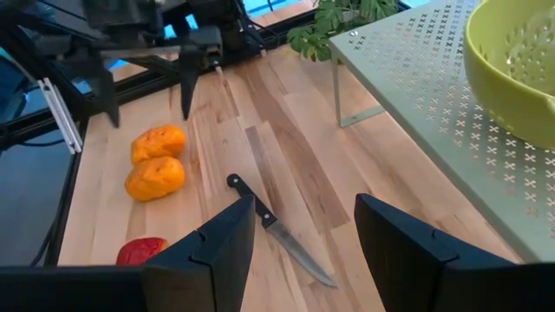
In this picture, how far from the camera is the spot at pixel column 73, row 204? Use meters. 0.464
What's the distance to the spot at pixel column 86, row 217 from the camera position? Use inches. 17.3
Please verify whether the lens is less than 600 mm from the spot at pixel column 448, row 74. yep
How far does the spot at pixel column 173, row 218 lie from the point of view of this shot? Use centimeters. 40.6
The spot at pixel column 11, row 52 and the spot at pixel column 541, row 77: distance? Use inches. 29.2
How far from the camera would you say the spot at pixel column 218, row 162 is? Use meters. 0.458
